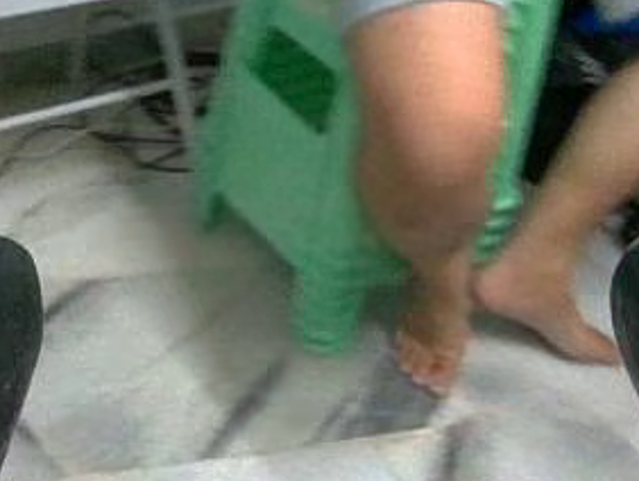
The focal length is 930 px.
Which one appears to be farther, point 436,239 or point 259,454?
point 259,454

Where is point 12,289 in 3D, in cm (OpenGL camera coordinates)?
(-3.1, -0.5, -9.1)

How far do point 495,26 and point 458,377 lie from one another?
534 millimetres

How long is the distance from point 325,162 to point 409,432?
33.5 centimetres

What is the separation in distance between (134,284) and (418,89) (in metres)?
0.573

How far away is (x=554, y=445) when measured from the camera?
3.719ft

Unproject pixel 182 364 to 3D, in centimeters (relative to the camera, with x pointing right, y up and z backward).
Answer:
(-16.6, -14.9, -110.6)

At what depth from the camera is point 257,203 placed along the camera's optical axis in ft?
3.865

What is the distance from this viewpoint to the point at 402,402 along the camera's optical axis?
44.75 inches

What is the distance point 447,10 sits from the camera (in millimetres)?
759

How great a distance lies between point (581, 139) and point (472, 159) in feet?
1.405

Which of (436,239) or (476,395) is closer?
(436,239)

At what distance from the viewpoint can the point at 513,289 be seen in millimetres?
1201

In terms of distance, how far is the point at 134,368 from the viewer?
1.085m

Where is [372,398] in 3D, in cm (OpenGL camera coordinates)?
(6.4, -19.2, -113.0)

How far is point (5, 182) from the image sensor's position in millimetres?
1280

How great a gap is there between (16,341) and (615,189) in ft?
3.653

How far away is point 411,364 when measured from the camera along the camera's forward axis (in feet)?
3.846

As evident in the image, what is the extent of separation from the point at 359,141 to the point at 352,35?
96mm

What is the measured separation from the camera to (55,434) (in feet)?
3.274
